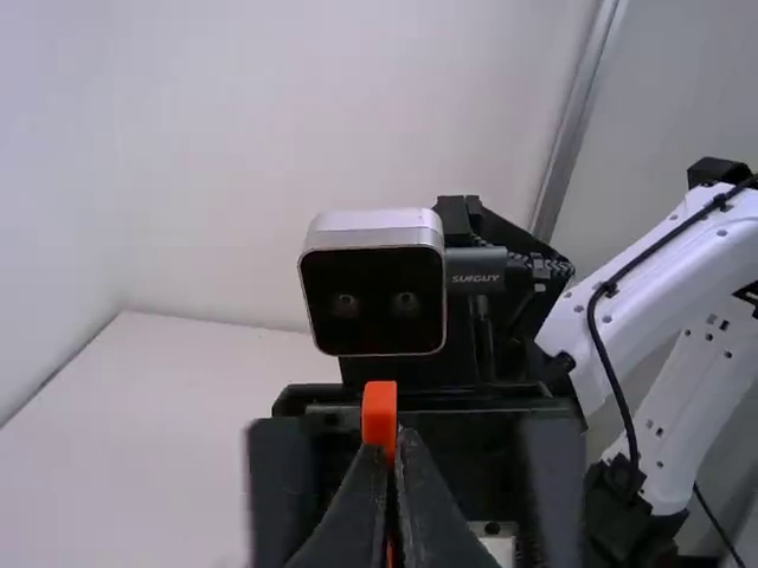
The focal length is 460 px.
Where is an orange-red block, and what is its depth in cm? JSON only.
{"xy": [379, 412], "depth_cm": 7.5}
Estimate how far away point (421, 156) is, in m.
0.841
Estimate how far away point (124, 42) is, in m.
0.732
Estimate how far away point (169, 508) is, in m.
0.530
